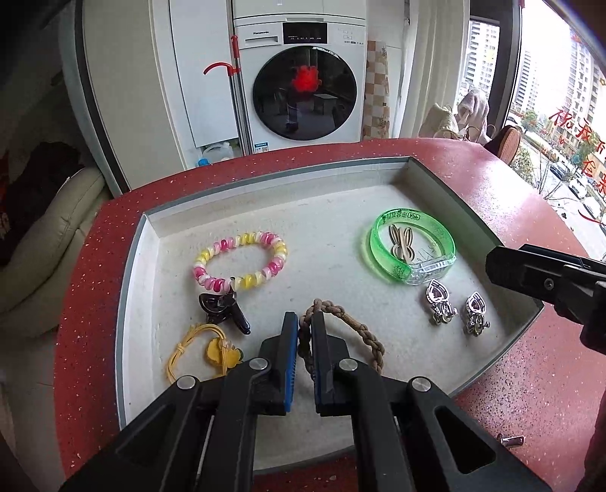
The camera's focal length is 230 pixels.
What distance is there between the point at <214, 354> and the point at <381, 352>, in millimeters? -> 102
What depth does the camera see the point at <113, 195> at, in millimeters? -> 694
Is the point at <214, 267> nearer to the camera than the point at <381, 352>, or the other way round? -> point at <381, 352>
